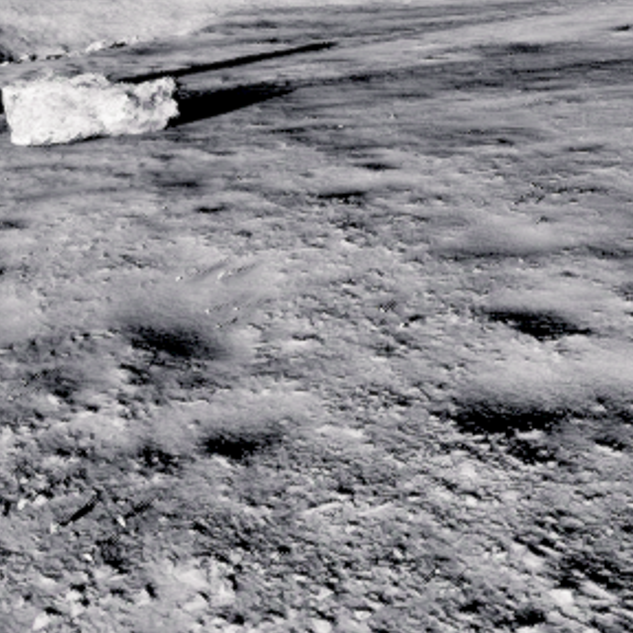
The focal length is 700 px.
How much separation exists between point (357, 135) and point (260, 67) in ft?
52.0

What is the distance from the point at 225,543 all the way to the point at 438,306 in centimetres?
232

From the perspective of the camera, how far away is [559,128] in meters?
8.62

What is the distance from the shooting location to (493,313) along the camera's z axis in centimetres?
455

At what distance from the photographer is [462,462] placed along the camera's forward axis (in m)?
3.30

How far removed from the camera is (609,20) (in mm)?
18121

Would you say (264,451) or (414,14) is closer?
(264,451)

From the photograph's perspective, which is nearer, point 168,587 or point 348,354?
point 168,587

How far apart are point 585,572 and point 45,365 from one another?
135 inches

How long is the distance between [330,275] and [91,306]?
1.85 meters

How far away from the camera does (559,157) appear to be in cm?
751

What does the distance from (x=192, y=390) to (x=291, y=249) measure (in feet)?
7.08

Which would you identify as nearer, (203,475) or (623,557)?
(623,557)

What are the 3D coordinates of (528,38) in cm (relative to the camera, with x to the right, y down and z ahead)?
(549, -723, 1771)

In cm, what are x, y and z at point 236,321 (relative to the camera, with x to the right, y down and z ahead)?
(-55, 2, 487)

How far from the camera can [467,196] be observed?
21.9 feet

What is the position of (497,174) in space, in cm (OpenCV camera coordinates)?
(188, -149, 721)

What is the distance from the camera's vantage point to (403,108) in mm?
11320

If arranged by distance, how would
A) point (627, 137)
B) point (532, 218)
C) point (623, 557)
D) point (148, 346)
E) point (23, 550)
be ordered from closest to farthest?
point (623, 557)
point (23, 550)
point (148, 346)
point (532, 218)
point (627, 137)

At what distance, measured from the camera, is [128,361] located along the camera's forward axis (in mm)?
4542

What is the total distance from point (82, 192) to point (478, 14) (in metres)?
60.0

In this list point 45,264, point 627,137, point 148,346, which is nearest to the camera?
point 148,346

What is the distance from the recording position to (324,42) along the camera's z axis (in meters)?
42.4
